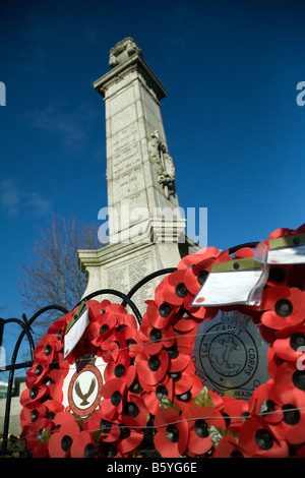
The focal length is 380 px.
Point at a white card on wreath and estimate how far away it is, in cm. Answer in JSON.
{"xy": [75, 329], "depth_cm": 69.0}
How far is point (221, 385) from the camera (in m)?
0.548
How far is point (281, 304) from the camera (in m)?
0.508
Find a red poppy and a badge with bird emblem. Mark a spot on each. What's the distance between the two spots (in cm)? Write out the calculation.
Red poppy: at (201, 427), depth ≈ 52.0 cm
Badge with bird emblem: at (84, 390), depth ≈ 66.4 cm
Gap in the image plane ≈ 18.7 cm
Depth gap = 66.4 − 52.0 = 14.4 cm
Straight-line distance = √(gap in the image plane² + depth gap²) = √(18.7² + 14.4²) = 23.6 cm
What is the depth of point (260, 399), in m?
0.490
